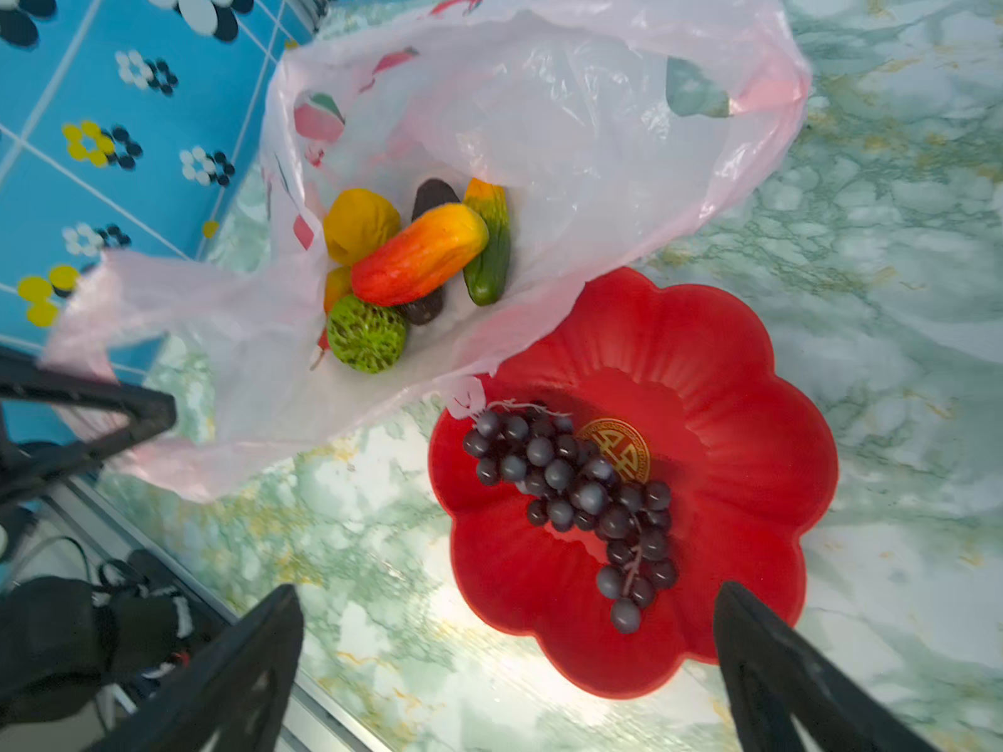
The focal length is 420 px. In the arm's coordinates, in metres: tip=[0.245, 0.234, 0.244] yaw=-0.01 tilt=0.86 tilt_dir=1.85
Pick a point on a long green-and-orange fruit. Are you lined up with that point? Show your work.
Long green-and-orange fruit: pixel (488, 253)
Where the gripper would land if lowered straight down: (599, 557)
Gap right in the picture ≈ -0.073 m
Gap up in the picture ≈ 0.230 m
Picture right, in the arm's axes = (cos(yaw), sin(yaw)) = (cos(-0.01), sin(-0.01)) = (1.000, -0.010)
Picture up, in the arm's axes = (-sin(yaw), cos(yaw)) = (0.010, 1.000)
Move = gap right * picture right + gap up * picture up = -0.073 * (1.000, -0.010) + 0.230 * (0.010, 1.000) = (-0.071, 0.231) m
Target = tip + move = (0.245, 0.234) + (-0.071, 0.231) = (0.174, 0.465) m
Length of the move = sqrt((-0.071)^2 + 0.231^2) = 0.242 m
Lined up (within 0.02 m)? 0.242 >= 0.02, so no
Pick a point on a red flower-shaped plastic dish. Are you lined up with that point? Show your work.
Red flower-shaped plastic dish: pixel (748, 416)
Where the gripper would land if lowered straight down: (599, 557)
Gap right in the picture ≈ 0.103 m
Gap up in the picture ≈ 0.082 m
Picture right, in the arm's axes = (cos(yaw), sin(yaw)) = (cos(-0.01), sin(-0.01)) = (1.000, -0.010)
Picture up, in the arm's axes = (-sin(yaw), cos(yaw)) = (0.010, 1.000)
Move = gap right * picture right + gap up * picture up = 0.103 * (1.000, -0.010) + 0.082 * (0.010, 1.000) = (0.104, 0.081) m
Target = tip + move = (0.245, 0.234) + (0.104, 0.081) = (0.349, 0.315) m
Length of the move = sqrt(0.104^2 + 0.081^2) = 0.132 m
Lined up (within 0.02 m)? 0.132 >= 0.02, so no
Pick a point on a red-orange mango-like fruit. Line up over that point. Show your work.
Red-orange mango-like fruit: pixel (420, 253)
Where the gripper would land if lowered straight down: (599, 557)
Gap right in the picture ≈ -0.115 m
Gap up in the picture ≈ 0.212 m
Picture right, in the arm's axes = (cos(yaw), sin(yaw)) = (cos(-0.01), sin(-0.01)) = (1.000, -0.010)
Picture up, in the arm's axes = (-sin(yaw), cos(yaw)) = (0.010, 1.000)
Move = gap right * picture right + gap up * picture up = -0.115 * (1.000, -0.010) + 0.212 * (0.010, 1.000) = (-0.113, 0.213) m
Target = tip + move = (0.245, 0.234) + (-0.113, 0.213) = (0.132, 0.447) m
Length of the move = sqrt((-0.113)^2 + 0.213^2) = 0.241 m
Already lined up (within 0.02 m)? 0.241 >= 0.02, so no
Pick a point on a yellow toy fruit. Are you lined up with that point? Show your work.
Yellow toy fruit: pixel (360, 224)
Where the gripper would land if lowered straight down: (599, 557)
Gap right in the picture ≈ -0.172 m
Gap up in the picture ≈ 0.246 m
Picture right, in the arm's axes = (cos(yaw), sin(yaw)) = (cos(-0.01), sin(-0.01)) = (1.000, -0.010)
Picture up, in the arm's axes = (-sin(yaw), cos(yaw)) = (0.010, 1.000)
Move = gap right * picture right + gap up * picture up = -0.172 * (1.000, -0.010) + 0.246 * (0.010, 1.000) = (-0.170, 0.248) m
Target = tip + move = (0.245, 0.234) + (-0.170, 0.248) = (0.075, 0.482) m
Length of the move = sqrt((-0.170)^2 + 0.248^2) = 0.301 m
Lined up (within 0.02 m)? 0.301 >= 0.02, so no
